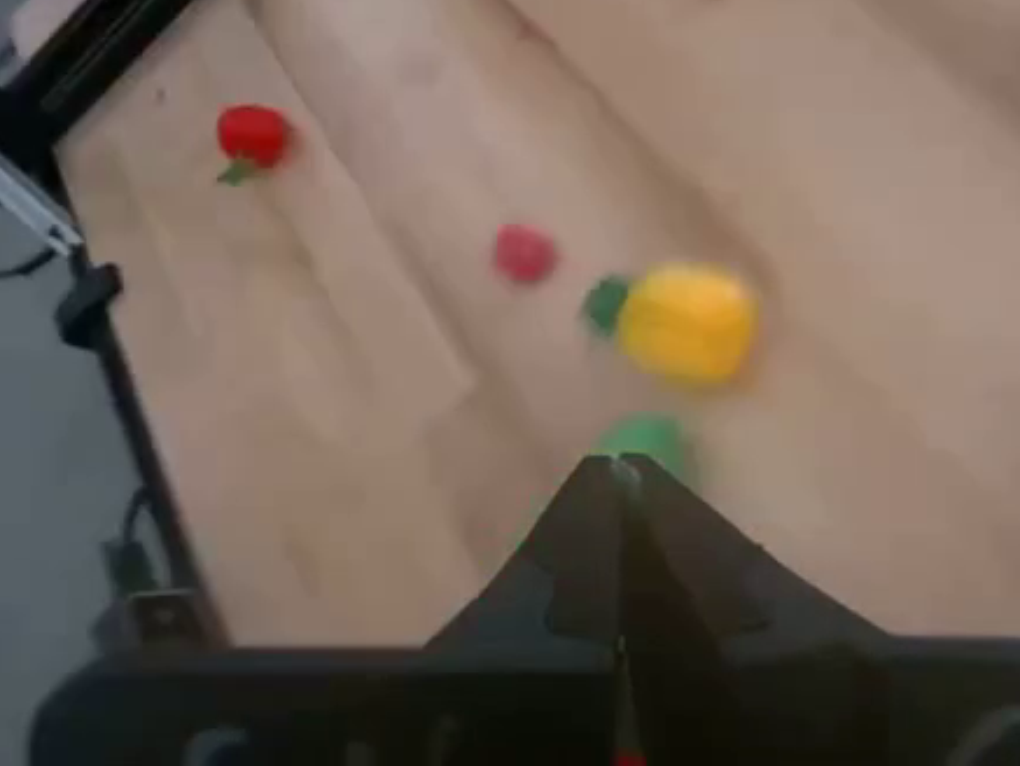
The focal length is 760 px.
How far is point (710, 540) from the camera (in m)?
0.078
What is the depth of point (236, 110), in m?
0.464
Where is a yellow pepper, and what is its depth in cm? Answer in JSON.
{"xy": [680, 318], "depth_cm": 29.8}
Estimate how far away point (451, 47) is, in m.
0.445
